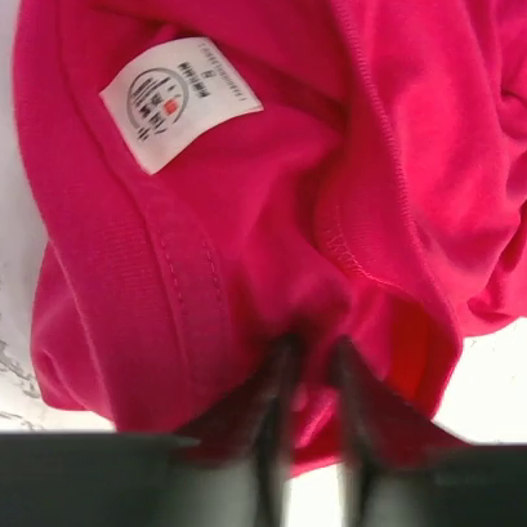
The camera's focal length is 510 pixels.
Input: How far is the white label located at (179, 89) beyond where the jaws currently end, along the gripper axis? Tell me briefly.
Output: 2.6cm in the pointing direction.
Input: Side offset from my fingertips to the red cloth located at (467, 139)? Answer in a sentence.
Output: My estimate is 4.5cm to the right.
Input: how far forward must the claw go to be level with the red cloth located at (467, 139)
Tell me briefly.
Output: Roughly 4.4cm.
